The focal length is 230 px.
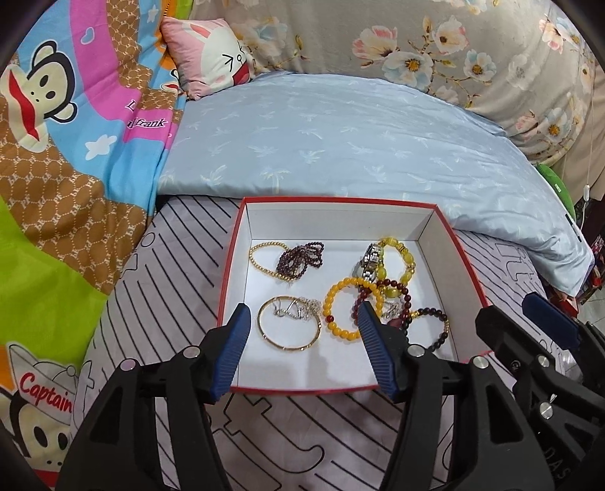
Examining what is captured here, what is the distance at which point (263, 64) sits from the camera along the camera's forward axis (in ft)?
2.50

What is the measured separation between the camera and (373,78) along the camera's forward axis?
76.7 cm

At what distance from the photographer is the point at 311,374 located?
18.1cm

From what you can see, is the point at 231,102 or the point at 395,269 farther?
the point at 231,102

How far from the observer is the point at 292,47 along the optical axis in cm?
68.7

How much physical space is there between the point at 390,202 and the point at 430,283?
109 mm

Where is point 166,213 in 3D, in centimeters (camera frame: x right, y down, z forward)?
(-20.1, -4.7, 30.1)

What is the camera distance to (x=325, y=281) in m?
0.24

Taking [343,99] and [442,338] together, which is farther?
[343,99]

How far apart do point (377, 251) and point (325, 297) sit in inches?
2.85

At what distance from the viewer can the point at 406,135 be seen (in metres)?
0.46

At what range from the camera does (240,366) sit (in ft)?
0.59

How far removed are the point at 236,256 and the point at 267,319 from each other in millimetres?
68

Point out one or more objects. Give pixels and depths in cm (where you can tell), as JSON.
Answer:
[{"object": "plain gold bangle", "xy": [289, 326]}, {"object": "cartoon monkey blanket", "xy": [75, 113]}, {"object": "thin gold bead bracelet", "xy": [261, 260]}, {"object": "bunched dark purple bead strand", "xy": [300, 258]}, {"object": "silver chain", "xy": [298, 308]}, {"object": "silver watch", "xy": [368, 260], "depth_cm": 23.5}]

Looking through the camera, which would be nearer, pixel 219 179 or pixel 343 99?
pixel 219 179

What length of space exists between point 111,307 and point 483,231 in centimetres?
53.5

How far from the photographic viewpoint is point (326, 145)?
0.37 m

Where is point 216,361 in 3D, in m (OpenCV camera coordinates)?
(-0.031, 0.042, 0.072)
